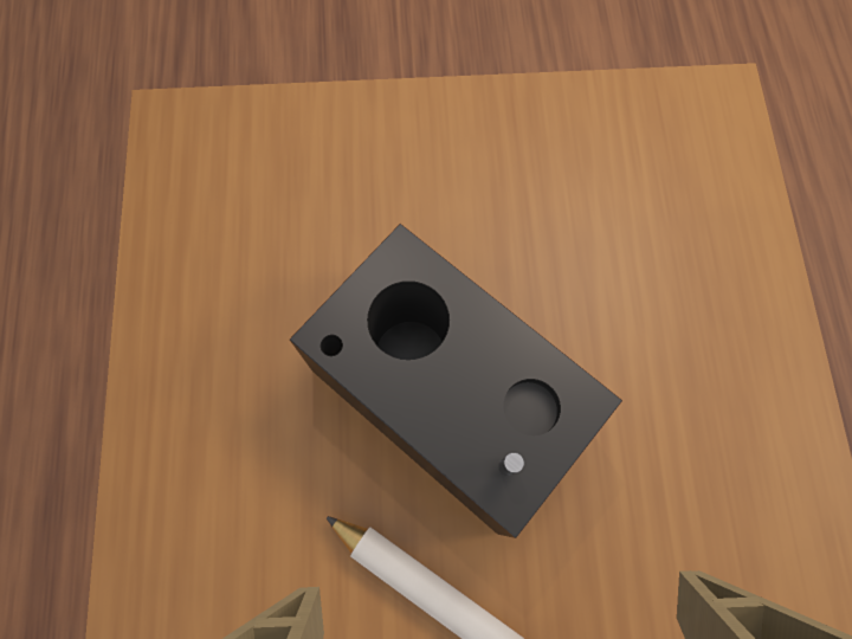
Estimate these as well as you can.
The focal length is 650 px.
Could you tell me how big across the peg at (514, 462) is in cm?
~0.7 cm.
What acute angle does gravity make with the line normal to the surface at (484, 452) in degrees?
~0 deg.
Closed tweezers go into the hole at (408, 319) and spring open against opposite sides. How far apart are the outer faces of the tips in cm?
~3.7 cm.
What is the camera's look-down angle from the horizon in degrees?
~73 deg.
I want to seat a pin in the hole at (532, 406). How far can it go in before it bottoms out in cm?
~0.8 cm.
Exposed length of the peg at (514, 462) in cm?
~2.1 cm.
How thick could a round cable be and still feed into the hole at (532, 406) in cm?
~2.5 cm.
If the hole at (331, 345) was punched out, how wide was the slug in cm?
~1.0 cm.
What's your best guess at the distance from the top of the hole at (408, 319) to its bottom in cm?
~6.4 cm.
